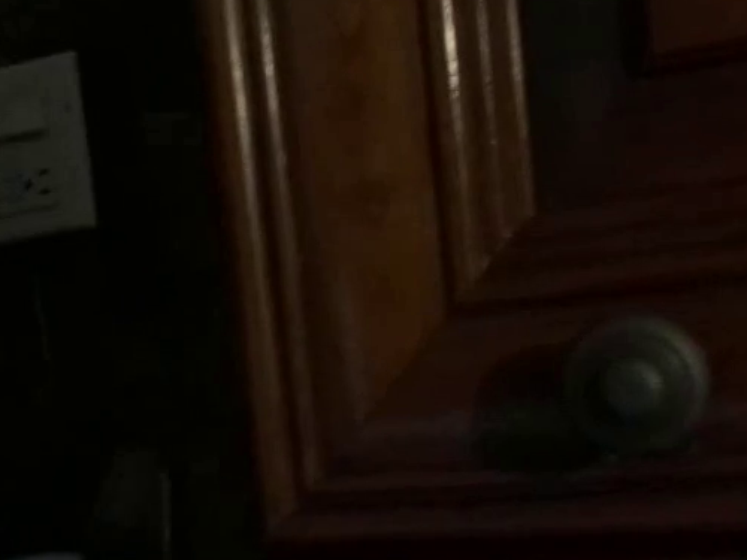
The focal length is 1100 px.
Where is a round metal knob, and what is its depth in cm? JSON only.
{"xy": [638, 366], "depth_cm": 21.1}
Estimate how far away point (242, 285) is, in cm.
26.9
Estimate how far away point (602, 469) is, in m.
0.243
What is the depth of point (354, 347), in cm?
26.1
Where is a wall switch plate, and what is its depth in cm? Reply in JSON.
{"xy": [14, 145], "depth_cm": 72.7}
